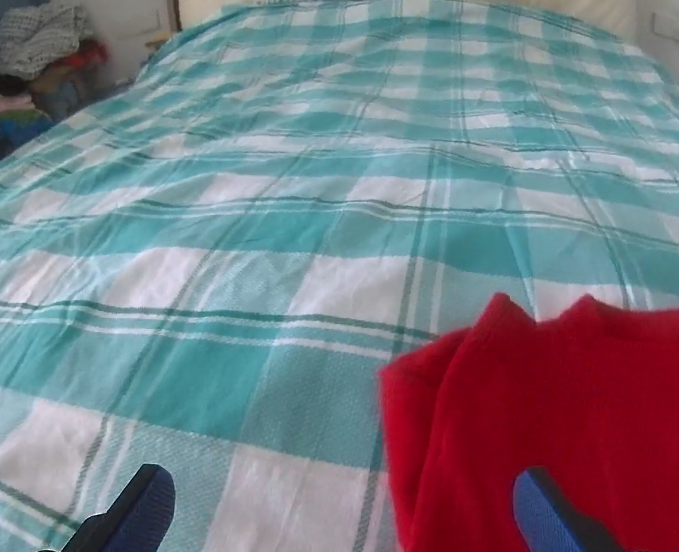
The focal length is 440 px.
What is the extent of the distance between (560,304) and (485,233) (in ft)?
0.330

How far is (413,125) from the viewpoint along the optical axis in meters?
0.680

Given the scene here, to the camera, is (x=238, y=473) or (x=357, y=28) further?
(x=357, y=28)

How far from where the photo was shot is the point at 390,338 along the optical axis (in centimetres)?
27.8

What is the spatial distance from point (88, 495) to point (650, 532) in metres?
0.314

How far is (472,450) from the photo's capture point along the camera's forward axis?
20.5 centimetres

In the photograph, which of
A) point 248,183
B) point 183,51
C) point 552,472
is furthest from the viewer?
point 183,51

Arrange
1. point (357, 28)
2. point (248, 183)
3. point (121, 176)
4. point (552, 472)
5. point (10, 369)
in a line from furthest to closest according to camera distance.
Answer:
1. point (357, 28)
2. point (121, 176)
3. point (248, 183)
4. point (10, 369)
5. point (552, 472)

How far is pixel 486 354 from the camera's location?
25.7 cm

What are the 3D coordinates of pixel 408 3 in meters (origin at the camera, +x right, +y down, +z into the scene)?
(0.194, -0.814, 1.113)

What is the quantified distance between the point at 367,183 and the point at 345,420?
11.60 inches

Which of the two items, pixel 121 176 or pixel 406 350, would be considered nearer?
pixel 406 350

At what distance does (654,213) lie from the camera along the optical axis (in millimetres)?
413

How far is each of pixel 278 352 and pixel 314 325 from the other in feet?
0.100

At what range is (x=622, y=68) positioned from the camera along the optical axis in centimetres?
99.2

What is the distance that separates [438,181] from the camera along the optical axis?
0.467 metres

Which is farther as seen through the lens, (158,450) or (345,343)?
(345,343)

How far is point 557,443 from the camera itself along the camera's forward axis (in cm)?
20.5

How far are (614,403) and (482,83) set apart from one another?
0.846 metres

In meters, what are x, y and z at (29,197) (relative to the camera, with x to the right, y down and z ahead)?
(-0.502, -0.150, 0.588)

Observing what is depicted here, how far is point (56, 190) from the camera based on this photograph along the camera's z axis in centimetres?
58.9

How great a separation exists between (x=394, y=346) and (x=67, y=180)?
62.4 cm

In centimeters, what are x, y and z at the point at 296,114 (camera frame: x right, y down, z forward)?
(-7.2, -27.9, 72.4)
